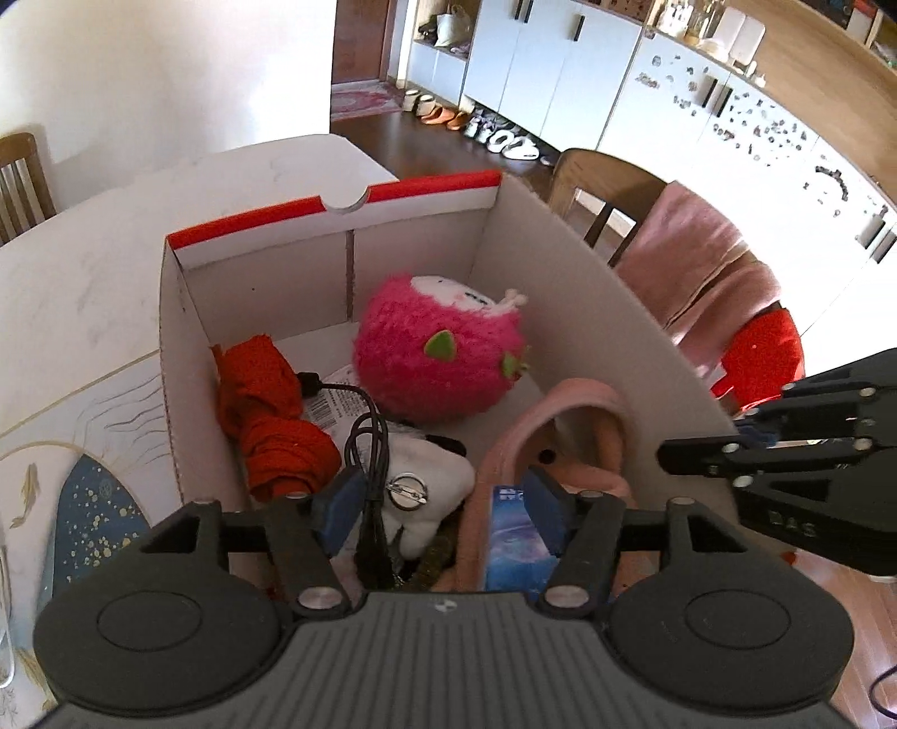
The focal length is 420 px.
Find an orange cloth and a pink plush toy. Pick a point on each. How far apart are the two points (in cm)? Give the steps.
Orange cloth: pixel (287, 454), depth ≈ 18.3 cm
Pink plush toy: pixel (437, 350), depth ≈ 19.8 cm
Offset across the image ≈ 8.4 cm
Depth offset = 19.8 - 18.3 = 1.5 cm
Distance = √(offset across the image² + depth offset²) = √(8.4² + 1.5²) = 8.5 cm
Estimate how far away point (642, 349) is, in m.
0.197
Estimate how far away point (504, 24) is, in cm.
163.4
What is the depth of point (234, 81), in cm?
82.6
